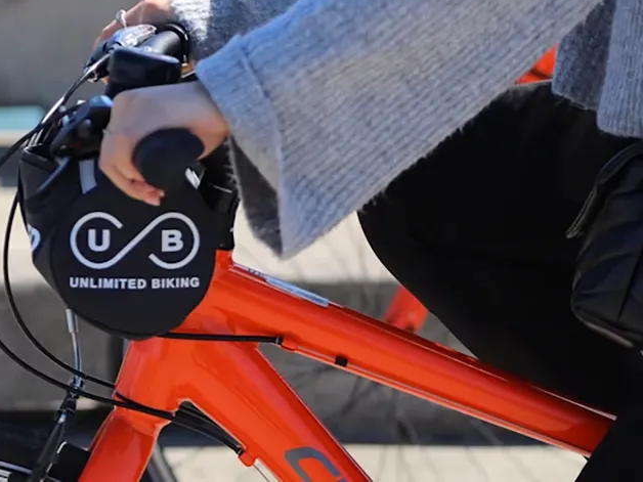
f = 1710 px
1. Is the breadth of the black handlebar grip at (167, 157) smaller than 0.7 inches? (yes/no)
No
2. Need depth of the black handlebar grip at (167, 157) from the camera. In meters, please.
Somewhere near 1.069 meters.
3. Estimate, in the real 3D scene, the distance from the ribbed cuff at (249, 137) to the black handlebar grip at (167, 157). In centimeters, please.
Best guess: 5.3 centimeters.
